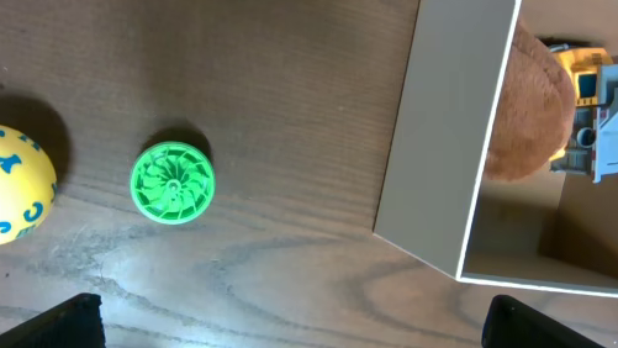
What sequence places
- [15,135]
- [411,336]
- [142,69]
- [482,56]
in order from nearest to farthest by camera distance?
[15,135]
[482,56]
[142,69]
[411,336]

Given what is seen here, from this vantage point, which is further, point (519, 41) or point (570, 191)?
point (570, 191)

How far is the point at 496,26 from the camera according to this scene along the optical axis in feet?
0.746

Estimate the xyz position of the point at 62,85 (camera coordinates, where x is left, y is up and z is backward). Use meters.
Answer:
(0.153, 0.055, -0.240)

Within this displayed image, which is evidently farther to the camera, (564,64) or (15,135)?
(564,64)

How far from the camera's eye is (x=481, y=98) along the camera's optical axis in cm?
22.8

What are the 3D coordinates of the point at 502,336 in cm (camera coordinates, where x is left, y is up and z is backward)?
(-4.2, -3.6, -9.0)

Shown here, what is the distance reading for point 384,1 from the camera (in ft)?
0.995

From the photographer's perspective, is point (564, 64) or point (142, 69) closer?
point (142, 69)

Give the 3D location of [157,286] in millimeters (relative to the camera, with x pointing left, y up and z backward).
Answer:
(106, -78, -272)

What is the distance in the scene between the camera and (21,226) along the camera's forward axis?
0.198m

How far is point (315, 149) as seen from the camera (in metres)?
0.298

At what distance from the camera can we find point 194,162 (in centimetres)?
24.7

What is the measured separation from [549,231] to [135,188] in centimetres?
35.6

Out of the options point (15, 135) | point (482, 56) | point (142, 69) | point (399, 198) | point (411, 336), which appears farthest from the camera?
point (411, 336)

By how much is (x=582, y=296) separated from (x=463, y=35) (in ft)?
1.020

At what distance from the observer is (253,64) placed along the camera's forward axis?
277 millimetres

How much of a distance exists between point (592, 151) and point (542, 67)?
3.22 inches

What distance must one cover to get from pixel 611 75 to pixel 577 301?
23.6 cm

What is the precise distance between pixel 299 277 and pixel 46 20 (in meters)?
0.240

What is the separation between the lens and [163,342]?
0.277 metres

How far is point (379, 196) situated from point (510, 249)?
139 millimetres

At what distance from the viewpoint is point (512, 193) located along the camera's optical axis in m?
0.358
